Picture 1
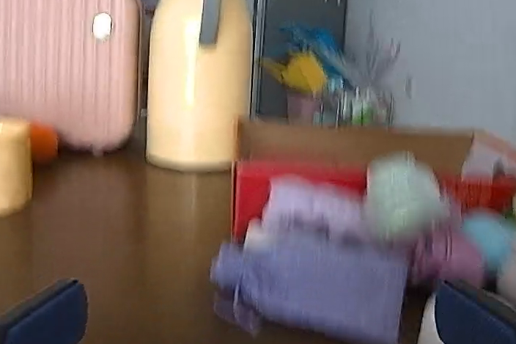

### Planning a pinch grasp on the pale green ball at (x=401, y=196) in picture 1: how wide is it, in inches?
2.4 inches.

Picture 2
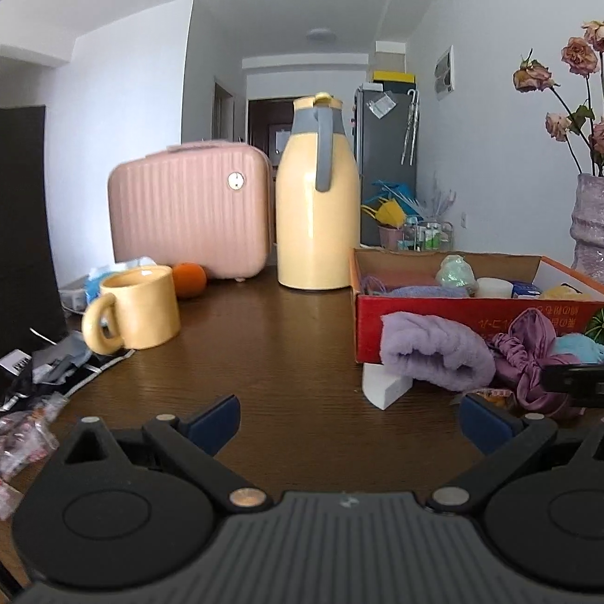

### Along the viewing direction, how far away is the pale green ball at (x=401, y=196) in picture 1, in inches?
15.7 inches.

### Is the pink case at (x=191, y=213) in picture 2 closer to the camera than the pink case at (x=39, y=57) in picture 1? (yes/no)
Yes.

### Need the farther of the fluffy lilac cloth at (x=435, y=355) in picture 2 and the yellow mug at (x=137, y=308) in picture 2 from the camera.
The yellow mug.

